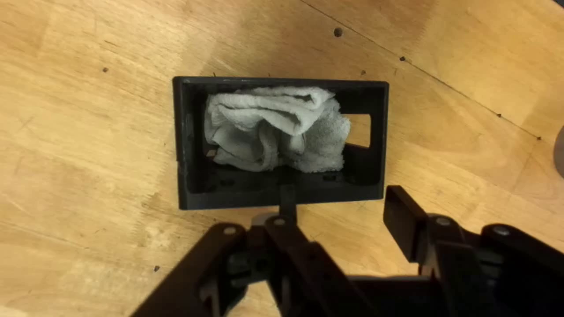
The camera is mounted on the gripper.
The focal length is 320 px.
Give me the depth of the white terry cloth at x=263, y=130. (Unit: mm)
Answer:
Estimated at 249 mm.
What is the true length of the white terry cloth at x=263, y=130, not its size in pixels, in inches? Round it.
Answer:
About 4 in.
